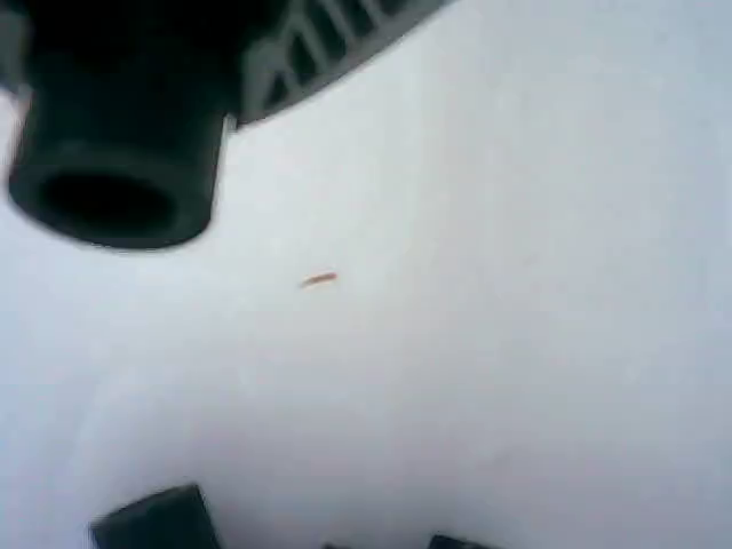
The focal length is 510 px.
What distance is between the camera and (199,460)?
9.20 inches

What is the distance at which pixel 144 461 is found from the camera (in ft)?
0.770

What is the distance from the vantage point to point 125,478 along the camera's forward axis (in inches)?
9.29

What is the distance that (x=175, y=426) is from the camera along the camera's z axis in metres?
0.232

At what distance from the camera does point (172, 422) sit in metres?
0.232

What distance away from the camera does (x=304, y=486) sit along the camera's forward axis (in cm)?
23.4

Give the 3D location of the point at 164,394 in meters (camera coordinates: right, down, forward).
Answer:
(-0.096, 0.053, 0.231)

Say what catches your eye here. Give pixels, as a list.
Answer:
- black cylindrical sleeve (113, 161)

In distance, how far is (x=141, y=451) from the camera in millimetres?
235

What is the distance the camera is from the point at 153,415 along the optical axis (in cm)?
23.2
